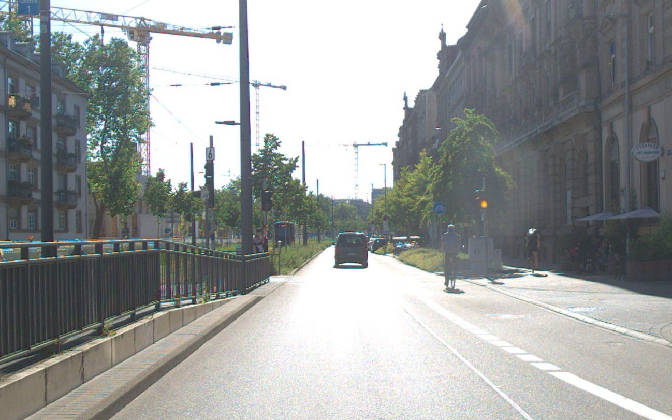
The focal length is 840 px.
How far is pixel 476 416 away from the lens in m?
7.04

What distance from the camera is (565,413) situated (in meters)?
7.27

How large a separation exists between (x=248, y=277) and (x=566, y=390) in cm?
1452

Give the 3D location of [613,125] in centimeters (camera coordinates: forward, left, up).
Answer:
(3202, -1073, 311)

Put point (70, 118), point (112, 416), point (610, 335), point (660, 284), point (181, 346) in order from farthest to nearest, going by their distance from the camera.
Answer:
1. point (70, 118)
2. point (660, 284)
3. point (610, 335)
4. point (181, 346)
5. point (112, 416)

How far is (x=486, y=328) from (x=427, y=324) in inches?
41.6

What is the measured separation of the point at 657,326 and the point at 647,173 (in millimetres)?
16498

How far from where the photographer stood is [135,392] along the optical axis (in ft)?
25.3

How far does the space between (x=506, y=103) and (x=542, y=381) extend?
46860 millimetres

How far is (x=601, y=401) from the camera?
7825mm

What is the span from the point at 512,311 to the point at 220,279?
6.11 m

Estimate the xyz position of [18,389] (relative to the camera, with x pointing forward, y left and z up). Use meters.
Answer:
(6.18, 2.33, -1.26)

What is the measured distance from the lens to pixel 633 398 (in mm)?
7881

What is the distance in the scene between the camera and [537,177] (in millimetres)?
44316

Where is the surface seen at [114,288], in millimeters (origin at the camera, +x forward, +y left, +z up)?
(9457, 2486, -837)

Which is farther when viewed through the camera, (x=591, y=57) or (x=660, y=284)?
(x=591, y=57)

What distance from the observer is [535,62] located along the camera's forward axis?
45.7m

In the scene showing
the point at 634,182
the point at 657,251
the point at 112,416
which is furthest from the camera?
the point at 634,182

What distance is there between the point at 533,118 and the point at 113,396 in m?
38.1

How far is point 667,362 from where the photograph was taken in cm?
1011

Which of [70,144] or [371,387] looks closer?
[371,387]

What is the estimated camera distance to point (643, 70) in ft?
94.6

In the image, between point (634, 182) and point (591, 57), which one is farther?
point (591, 57)
